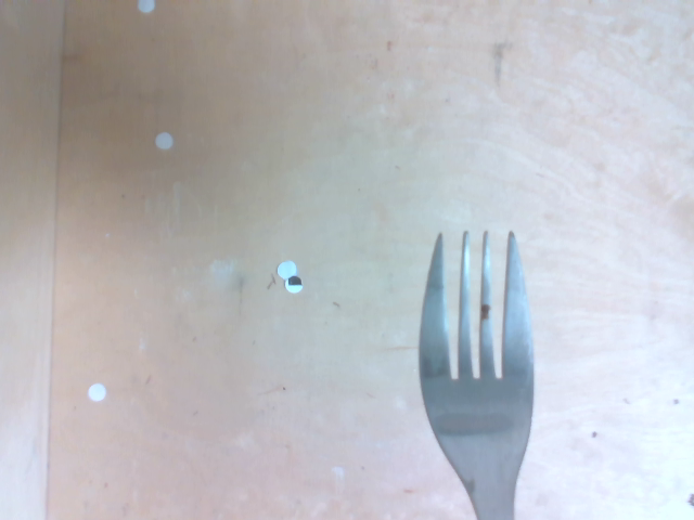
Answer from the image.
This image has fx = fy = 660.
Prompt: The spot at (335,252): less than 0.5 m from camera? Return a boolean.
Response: true

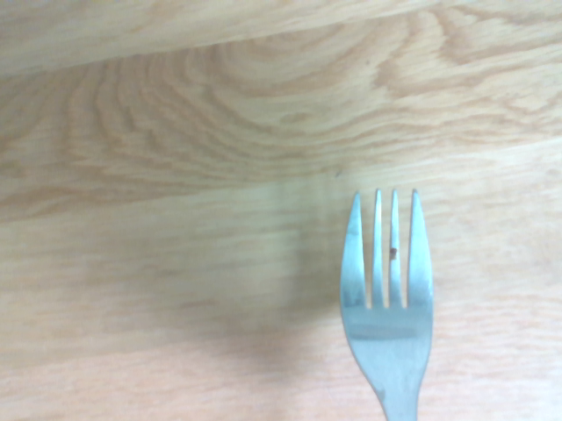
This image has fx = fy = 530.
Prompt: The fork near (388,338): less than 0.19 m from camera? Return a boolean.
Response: true

